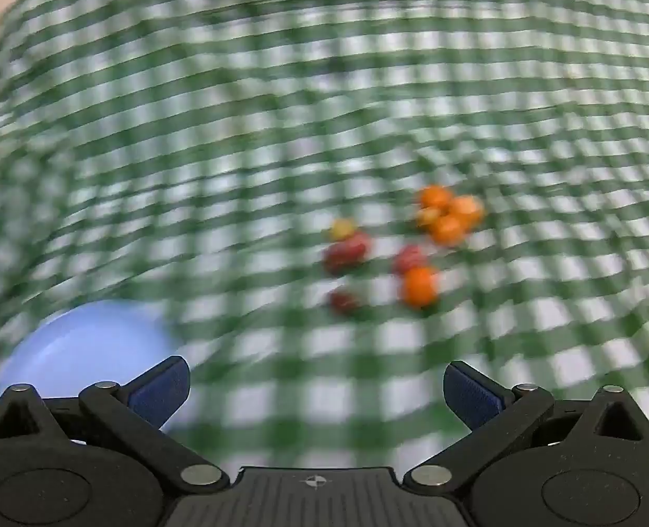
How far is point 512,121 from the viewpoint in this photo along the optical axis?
23.43 inches

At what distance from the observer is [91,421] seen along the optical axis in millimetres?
71

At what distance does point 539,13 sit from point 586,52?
132mm

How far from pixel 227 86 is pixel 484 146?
1.416ft

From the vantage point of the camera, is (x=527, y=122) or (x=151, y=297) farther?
(x=527, y=122)

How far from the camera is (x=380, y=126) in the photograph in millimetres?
605

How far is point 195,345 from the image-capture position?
350 millimetres

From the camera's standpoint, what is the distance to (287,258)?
1.476 feet

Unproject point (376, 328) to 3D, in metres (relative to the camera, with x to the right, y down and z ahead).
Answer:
(0.049, 0.061, 0.360)

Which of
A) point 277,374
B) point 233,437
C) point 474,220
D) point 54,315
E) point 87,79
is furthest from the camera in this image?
point 87,79

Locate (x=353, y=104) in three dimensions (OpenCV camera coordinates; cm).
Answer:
(4.7, -26.1, 60.1)

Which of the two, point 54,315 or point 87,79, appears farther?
point 87,79

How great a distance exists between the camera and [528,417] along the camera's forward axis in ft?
0.234

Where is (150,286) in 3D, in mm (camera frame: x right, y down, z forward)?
(-200, 26, 418)

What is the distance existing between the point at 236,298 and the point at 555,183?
0.508 metres

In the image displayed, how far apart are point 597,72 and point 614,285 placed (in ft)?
1.676

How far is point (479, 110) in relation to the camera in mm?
604

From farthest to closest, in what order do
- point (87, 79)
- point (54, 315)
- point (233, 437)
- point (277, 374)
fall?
point (87, 79), point (54, 315), point (277, 374), point (233, 437)

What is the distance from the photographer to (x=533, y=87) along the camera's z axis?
1.928 ft

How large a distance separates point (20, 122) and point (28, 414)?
29.02 inches

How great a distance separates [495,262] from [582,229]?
0.591 feet

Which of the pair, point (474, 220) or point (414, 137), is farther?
point (414, 137)

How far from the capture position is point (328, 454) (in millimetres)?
261
